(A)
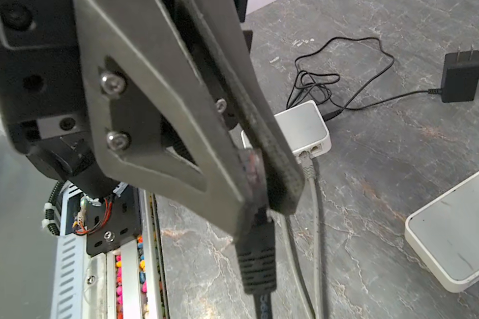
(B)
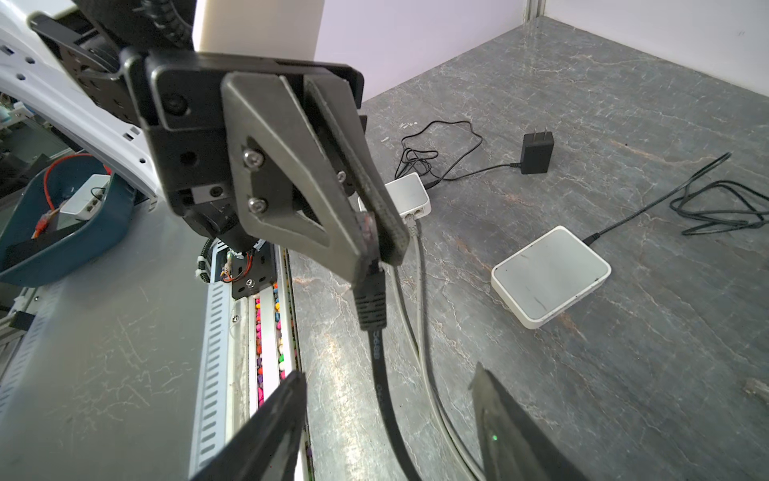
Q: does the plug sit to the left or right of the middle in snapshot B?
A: right
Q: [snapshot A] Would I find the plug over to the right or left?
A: right
